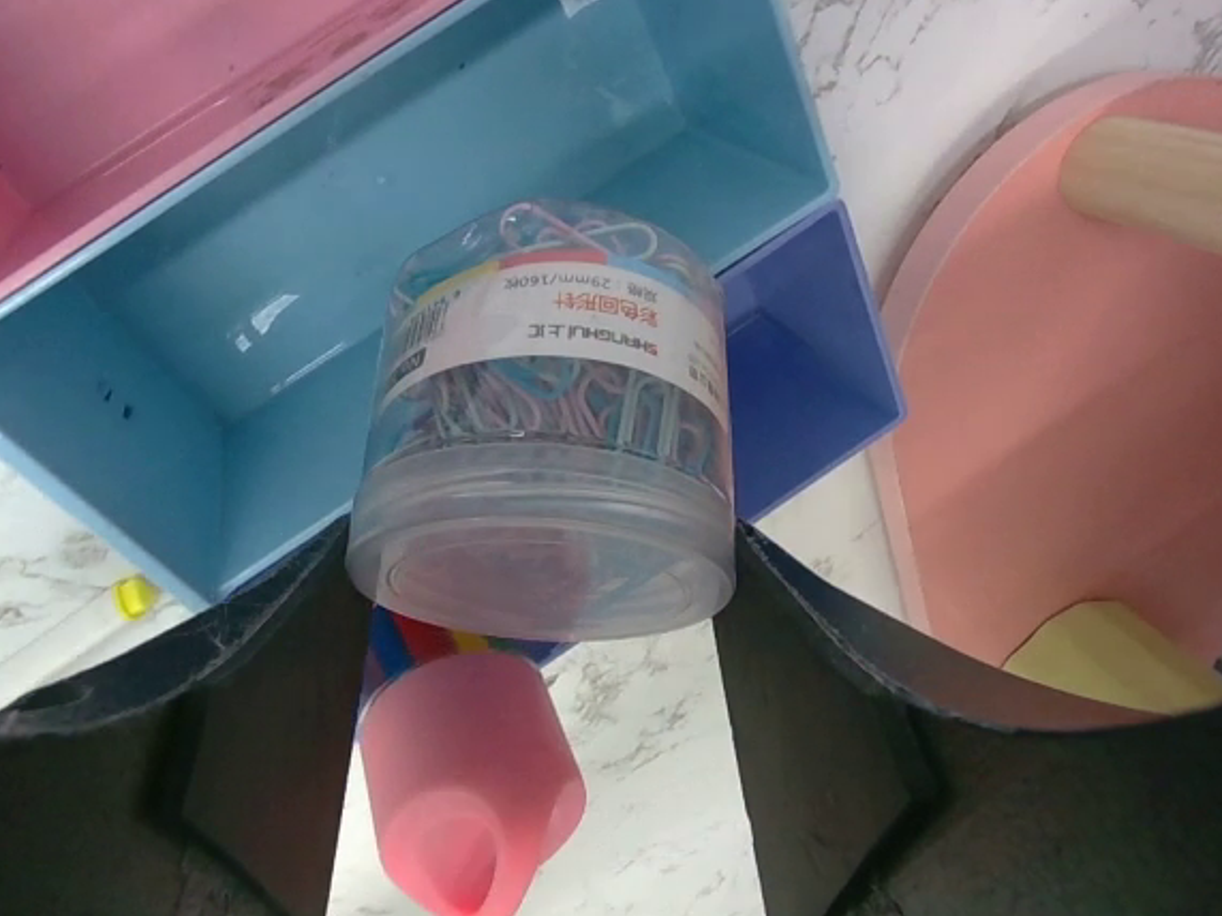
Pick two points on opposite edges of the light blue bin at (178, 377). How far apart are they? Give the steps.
Real span ≈ 16.5 cm
Edge pixels: (47, 491), (780, 12)
Span in pixels = √((780 − 47)² + (491 − 12)²) = 876 px
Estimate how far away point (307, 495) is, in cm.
19.1
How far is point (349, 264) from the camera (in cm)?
22.5
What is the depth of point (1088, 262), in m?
0.280
